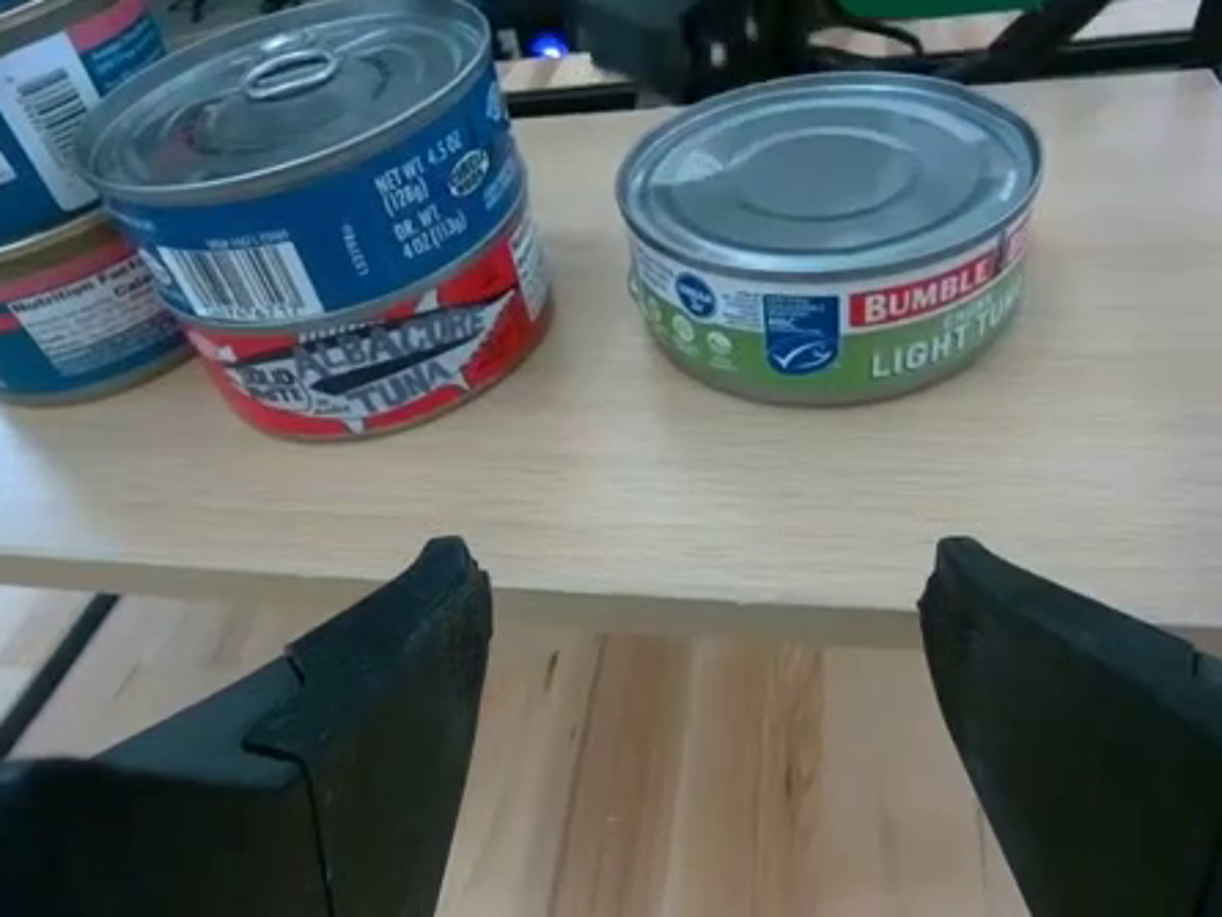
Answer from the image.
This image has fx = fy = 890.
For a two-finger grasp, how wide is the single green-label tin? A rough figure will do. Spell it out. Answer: three inches
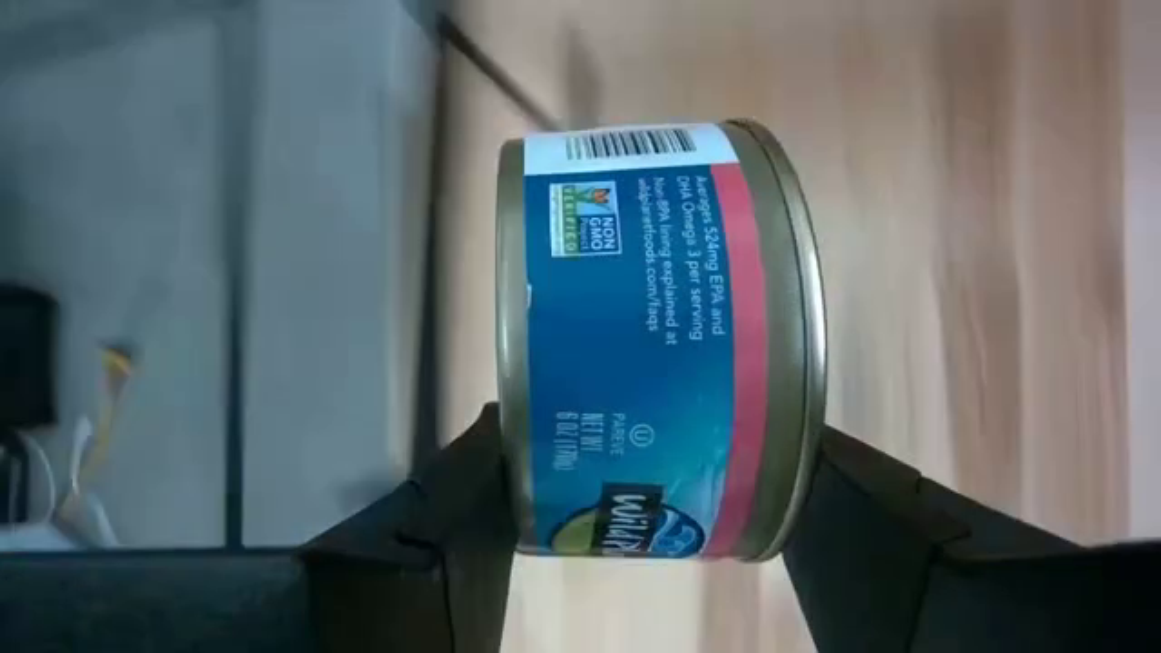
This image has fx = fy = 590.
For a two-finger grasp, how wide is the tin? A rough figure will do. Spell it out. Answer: two inches
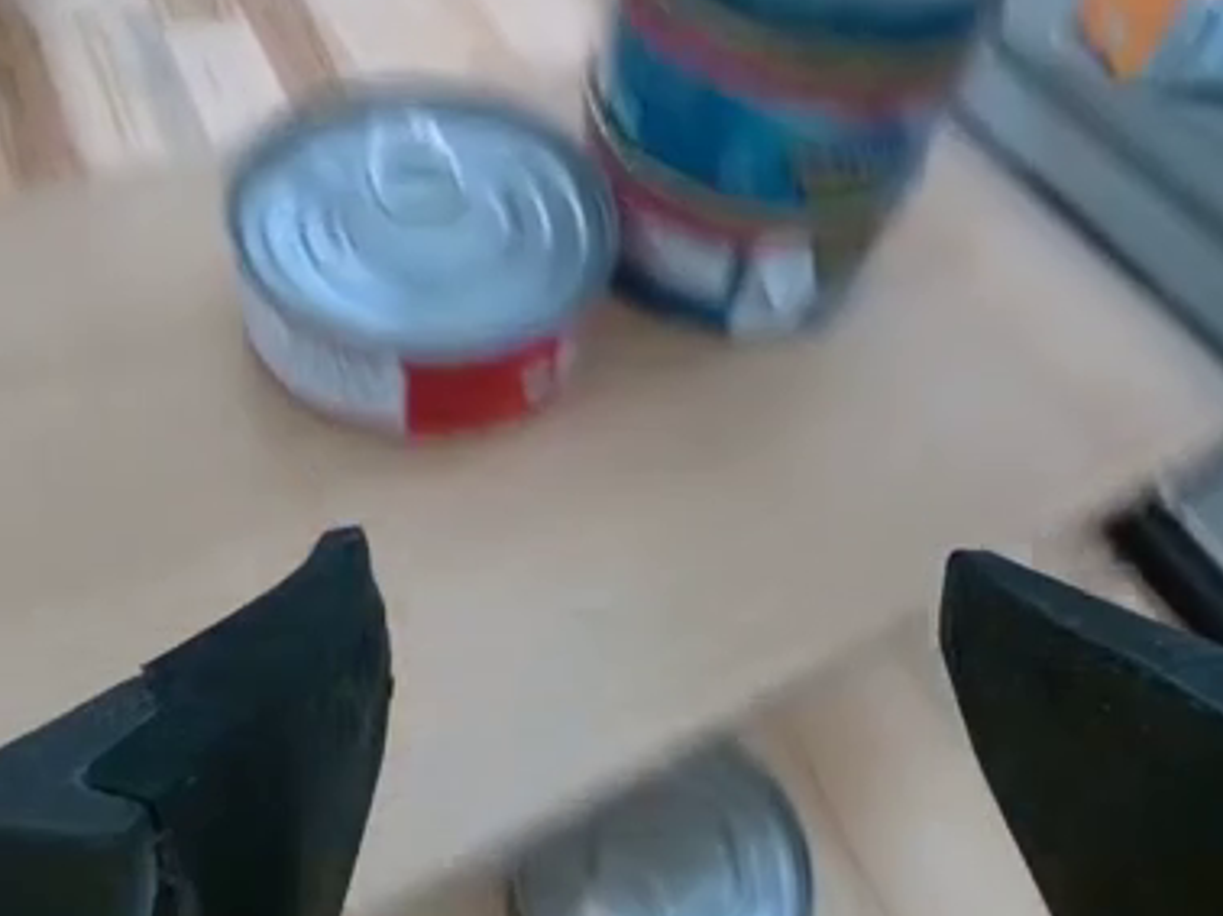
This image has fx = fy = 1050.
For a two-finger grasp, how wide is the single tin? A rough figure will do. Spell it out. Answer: three inches
